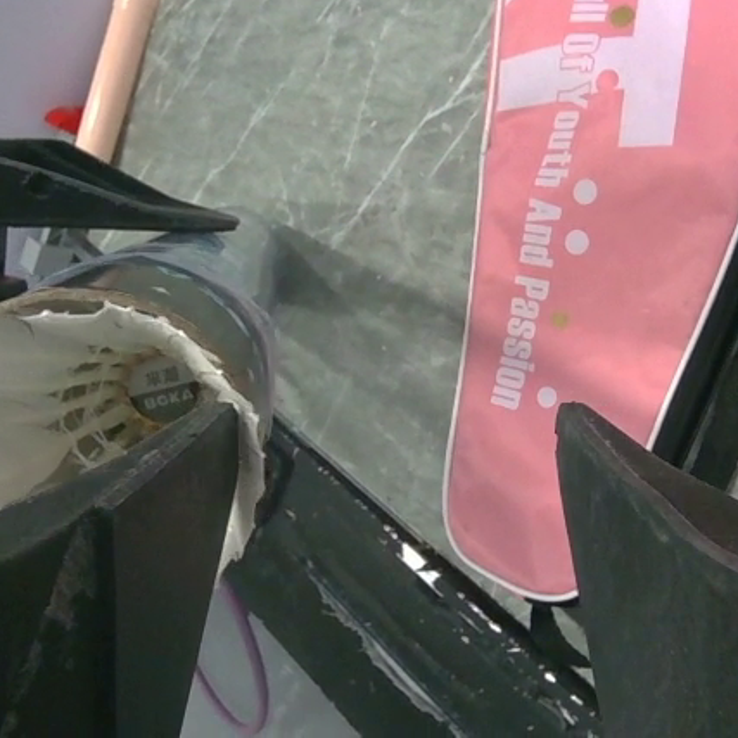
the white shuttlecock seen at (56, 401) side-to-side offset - left by 6.9 centimeters
